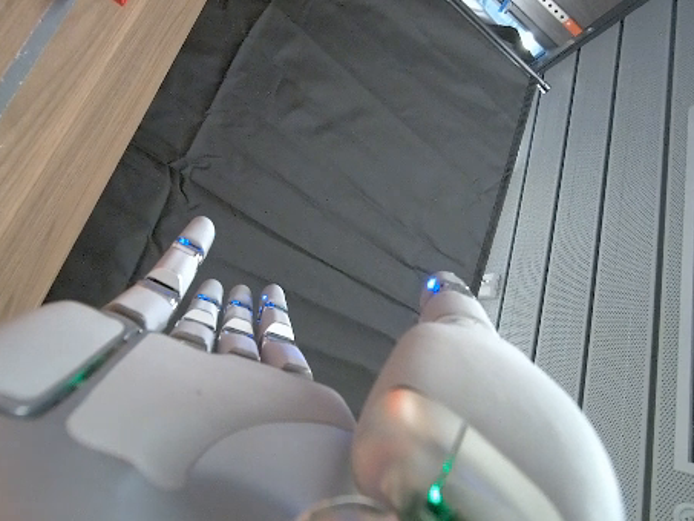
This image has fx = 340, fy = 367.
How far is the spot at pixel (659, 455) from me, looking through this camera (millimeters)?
1075 mm
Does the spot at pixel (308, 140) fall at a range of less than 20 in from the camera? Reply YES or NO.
NO
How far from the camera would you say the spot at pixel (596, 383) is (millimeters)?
1264 mm
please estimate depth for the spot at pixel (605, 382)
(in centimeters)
124.6 cm
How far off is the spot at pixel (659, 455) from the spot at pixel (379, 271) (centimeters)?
99.2 cm
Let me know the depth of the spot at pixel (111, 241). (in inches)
19.9 in
